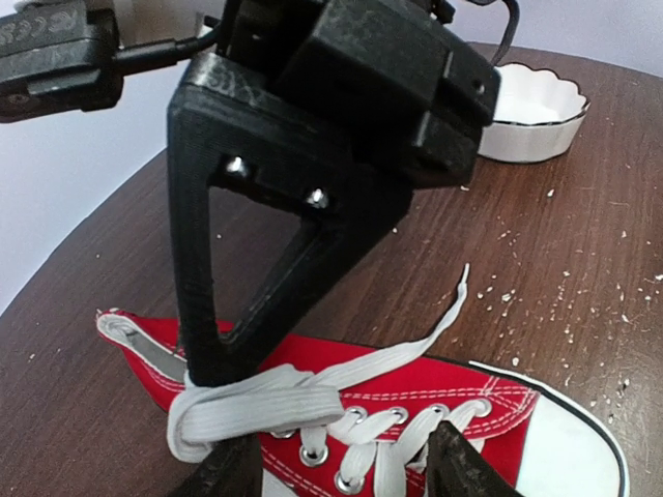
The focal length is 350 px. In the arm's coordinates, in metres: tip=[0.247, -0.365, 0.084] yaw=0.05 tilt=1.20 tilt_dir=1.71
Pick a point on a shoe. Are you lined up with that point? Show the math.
Shoe: at (365, 408)
Where the gripper would land if lowered vertically: (355, 450)
Offset right in the image ~ 0.001 m
Offset up in the image ~ 0.020 m
Image right, in the arm's axes = (cos(yaw), sin(yaw)) = (cos(0.05), sin(0.05)) = (0.999, 0.050)
Image up, in the arm's axes = (-sin(yaw), cos(yaw)) = (-0.050, 0.999)
Move = offset right * image right + offset up * image up = 0.001 * (0.999, 0.050) + 0.020 * (-0.050, 0.999) = (0.000, 0.020) m
Goal = tip + move = (0.247, -0.365) + (0.000, 0.020) = (0.247, -0.345) m
Length of the move = sqrt(0.000**2 + 0.020**2) = 0.02000 m
Lined up (within 0.02 m)? 0.02000 >= 0.02, so no
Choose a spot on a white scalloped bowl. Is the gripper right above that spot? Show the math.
White scalloped bowl: at (542, 108)
Where the gripper would land if lowered vertically: (355, 450)
Offset right in the image ~ 0.192 m
Offset up in the image ~ 0.281 m
Image right, in the arm's axes = (cos(yaw), sin(yaw)) = (cos(0.05), sin(0.05)) = (0.999, 0.050)
Image up, in the arm's axes = (-sin(yaw), cos(yaw)) = (-0.050, 0.999)
Move = offset right * image right + offset up * image up = 0.192 * (0.999, 0.050) + 0.281 * (-0.050, 0.999) = (0.178, 0.290) m
Goal = tip + move = (0.247, -0.365) + (0.178, 0.290) = (0.425, -0.075) m
Length of the move = sqrt(0.178**2 + 0.290**2) = 0.340 m
Lined up (within 0.02 m)? 0.340 >= 0.02, so no
